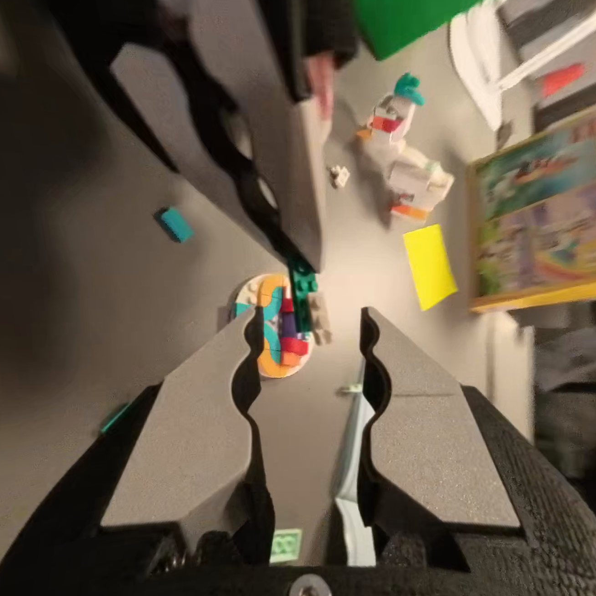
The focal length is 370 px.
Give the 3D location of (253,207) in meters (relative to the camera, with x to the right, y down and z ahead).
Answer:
(-0.017, -0.035, 0.154)

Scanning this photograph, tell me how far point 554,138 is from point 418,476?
1.594 ft

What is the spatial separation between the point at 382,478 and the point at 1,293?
153 millimetres

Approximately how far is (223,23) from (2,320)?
12.7 cm

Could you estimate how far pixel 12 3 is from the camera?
0.171 metres

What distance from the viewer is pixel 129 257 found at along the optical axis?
0.585ft

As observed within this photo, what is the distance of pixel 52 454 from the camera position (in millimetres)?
140

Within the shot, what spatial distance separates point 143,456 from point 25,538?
2.2cm

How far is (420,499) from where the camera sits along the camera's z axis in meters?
0.061

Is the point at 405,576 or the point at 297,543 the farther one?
the point at 297,543

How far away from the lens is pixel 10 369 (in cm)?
13.9

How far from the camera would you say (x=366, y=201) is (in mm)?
322

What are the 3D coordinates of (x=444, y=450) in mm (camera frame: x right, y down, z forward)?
(31, 32, 71)

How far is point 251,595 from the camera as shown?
0.046 m

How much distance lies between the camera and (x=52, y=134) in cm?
16.9

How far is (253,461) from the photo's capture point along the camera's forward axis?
0.071 meters

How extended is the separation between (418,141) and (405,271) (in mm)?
152

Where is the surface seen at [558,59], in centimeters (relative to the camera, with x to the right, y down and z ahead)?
(142.2, -127.0, 211.8)

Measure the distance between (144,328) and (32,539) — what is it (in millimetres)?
123
